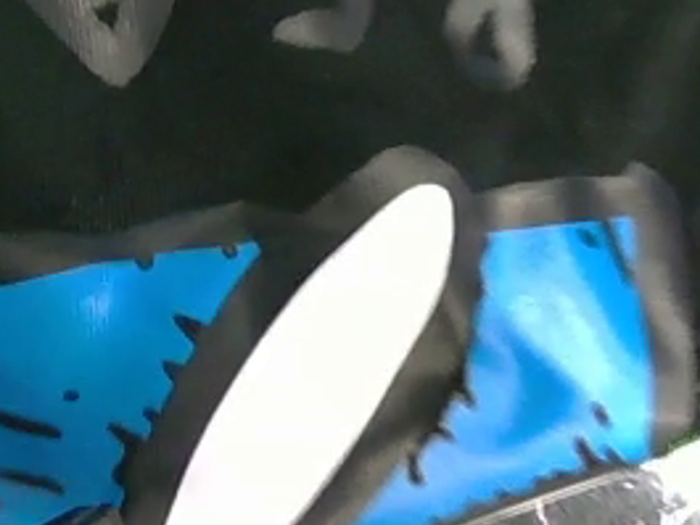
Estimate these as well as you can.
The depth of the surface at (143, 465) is 5.9 inches.
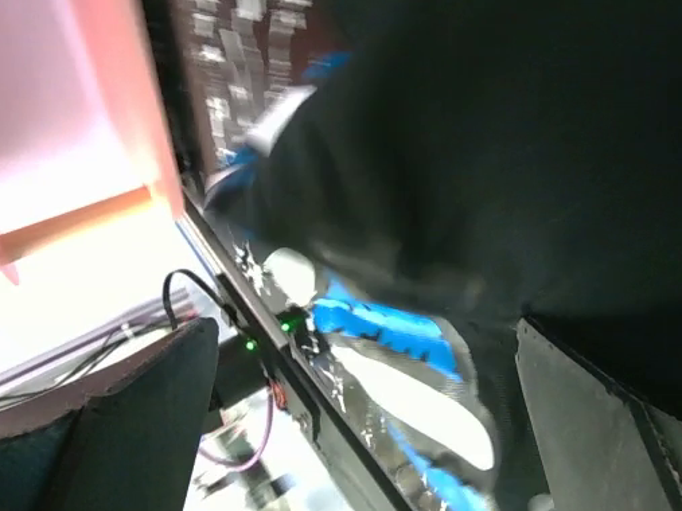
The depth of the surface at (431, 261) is 6.0 inches.
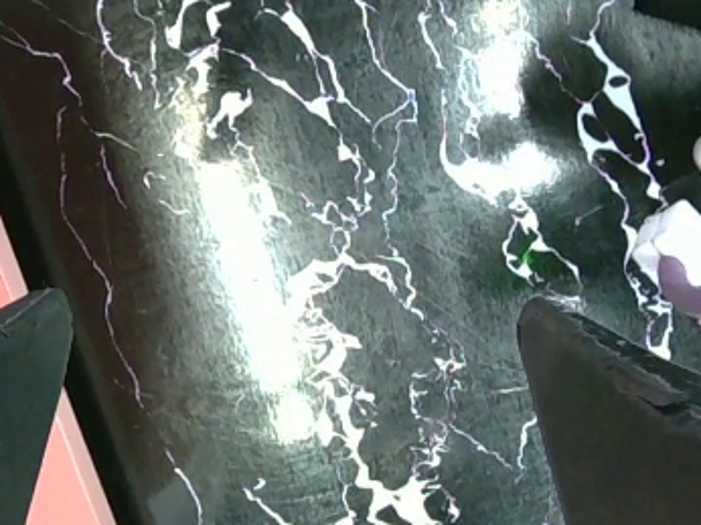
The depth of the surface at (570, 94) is 12.2 inches.
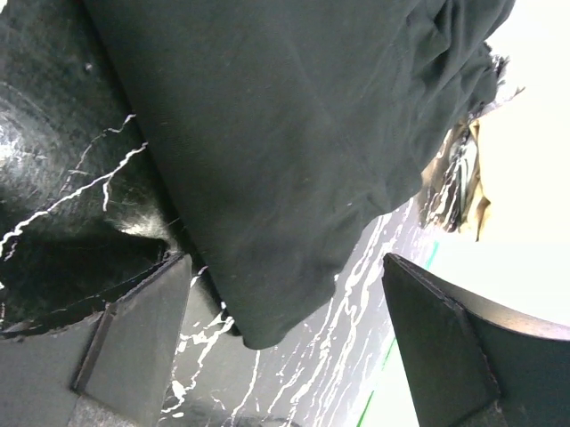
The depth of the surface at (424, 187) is 15.8 inches.
